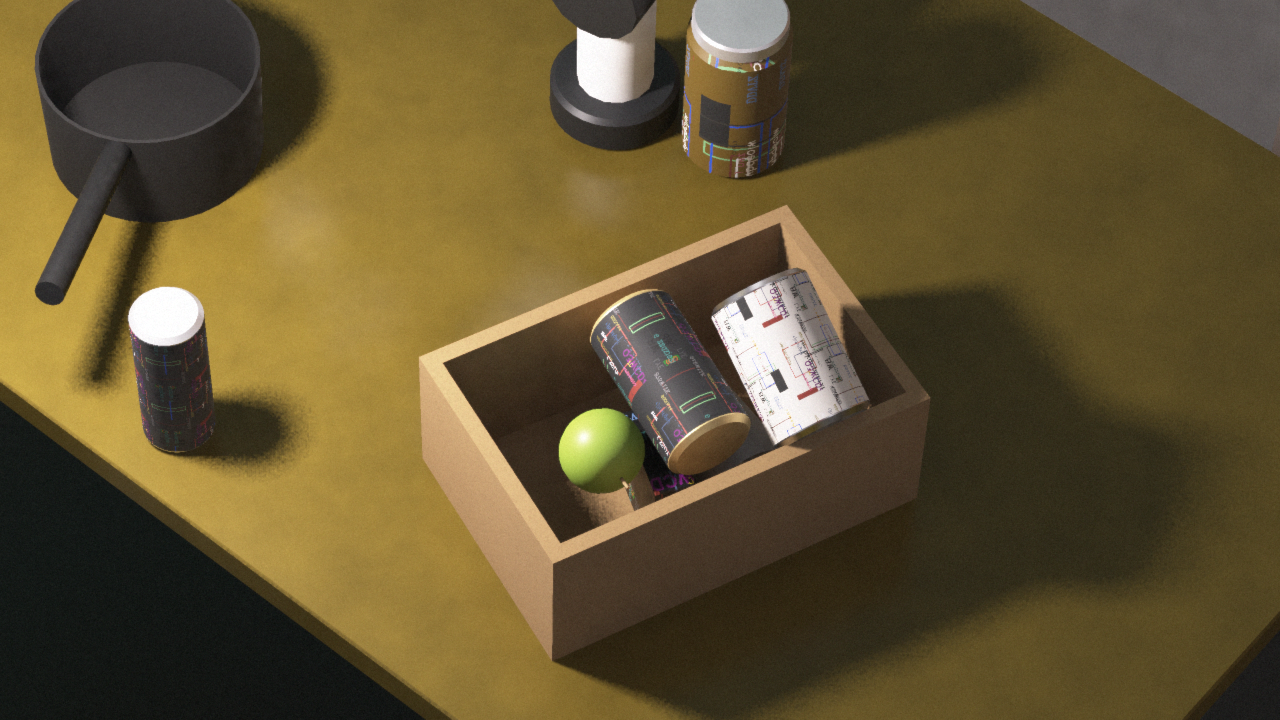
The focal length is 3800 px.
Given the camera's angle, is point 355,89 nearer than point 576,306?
No

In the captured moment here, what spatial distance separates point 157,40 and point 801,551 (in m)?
0.676

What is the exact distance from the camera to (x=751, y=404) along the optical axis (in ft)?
9.183

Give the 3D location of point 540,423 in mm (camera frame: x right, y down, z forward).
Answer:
(-73, 47, 2784)

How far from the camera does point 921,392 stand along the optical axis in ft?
8.734

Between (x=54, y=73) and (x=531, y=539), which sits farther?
(x=54, y=73)

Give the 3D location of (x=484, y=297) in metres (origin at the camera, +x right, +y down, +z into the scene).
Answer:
(-0.117, -0.047, 2.859)

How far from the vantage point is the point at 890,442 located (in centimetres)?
267.6

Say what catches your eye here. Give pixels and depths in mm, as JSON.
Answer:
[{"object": "pot", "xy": [146, 114], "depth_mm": 2957}]

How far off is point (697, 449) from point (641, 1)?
0.381 metres

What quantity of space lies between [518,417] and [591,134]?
0.918ft

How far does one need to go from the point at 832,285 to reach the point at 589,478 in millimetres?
234

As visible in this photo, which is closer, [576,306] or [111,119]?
[576,306]

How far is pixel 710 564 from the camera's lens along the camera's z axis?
8.771ft

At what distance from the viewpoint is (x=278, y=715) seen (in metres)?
3.730

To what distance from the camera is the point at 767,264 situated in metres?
2.786

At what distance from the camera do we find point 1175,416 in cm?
280.5

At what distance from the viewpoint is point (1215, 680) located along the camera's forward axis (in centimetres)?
266.4
